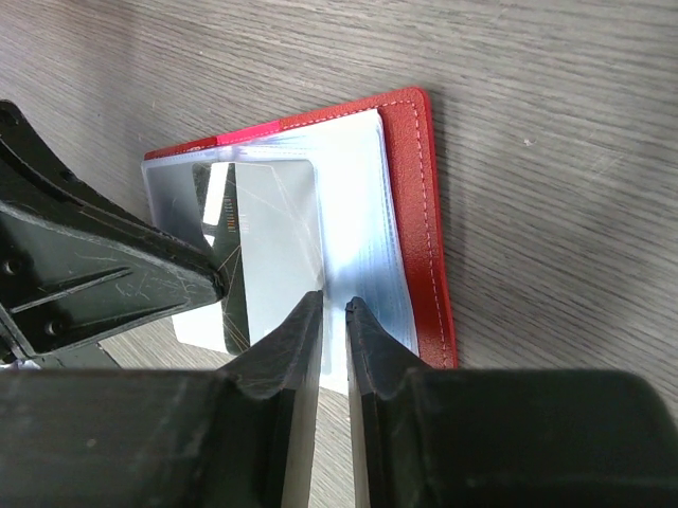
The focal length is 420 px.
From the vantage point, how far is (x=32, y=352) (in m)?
0.17

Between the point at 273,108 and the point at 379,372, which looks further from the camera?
the point at 273,108

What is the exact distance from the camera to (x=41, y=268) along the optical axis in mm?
164

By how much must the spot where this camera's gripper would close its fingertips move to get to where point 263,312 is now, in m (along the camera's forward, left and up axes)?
(0.023, 0.029, -0.007)

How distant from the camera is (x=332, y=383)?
0.551 ft

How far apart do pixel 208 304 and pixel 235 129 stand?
0.245 feet

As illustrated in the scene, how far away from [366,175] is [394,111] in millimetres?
21

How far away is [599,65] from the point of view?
0.10 m

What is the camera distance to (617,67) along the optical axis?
0.312 ft

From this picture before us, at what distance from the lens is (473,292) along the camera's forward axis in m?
0.13

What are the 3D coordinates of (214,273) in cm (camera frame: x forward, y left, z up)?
(17.4, 5.3, -0.8)

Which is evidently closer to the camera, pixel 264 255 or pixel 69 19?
pixel 264 255

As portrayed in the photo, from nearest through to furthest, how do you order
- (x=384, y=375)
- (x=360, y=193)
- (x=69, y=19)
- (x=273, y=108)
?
(x=384, y=375), (x=360, y=193), (x=273, y=108), (x=69, y=19)

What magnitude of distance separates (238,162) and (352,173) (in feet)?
0.17

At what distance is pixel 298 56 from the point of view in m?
0.15

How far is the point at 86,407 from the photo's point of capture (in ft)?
0.11

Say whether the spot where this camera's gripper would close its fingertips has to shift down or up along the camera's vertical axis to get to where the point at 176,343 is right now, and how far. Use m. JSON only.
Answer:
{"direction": "down", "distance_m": 0.035}

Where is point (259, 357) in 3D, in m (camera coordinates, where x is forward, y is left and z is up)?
(0.087, 0.017, -0.022)

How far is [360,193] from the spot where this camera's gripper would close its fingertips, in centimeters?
4.2

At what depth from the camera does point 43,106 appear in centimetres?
27.6

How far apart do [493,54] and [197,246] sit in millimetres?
140

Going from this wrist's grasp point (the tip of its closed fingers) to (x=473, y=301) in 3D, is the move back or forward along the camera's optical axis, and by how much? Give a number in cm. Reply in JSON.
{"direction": "back", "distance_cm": 2.0}

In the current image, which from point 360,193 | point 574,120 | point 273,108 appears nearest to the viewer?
point 574,120

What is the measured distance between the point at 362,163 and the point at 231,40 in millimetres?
83

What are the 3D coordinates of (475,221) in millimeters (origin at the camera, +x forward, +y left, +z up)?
(123, -40, 9)

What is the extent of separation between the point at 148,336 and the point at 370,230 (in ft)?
0.63
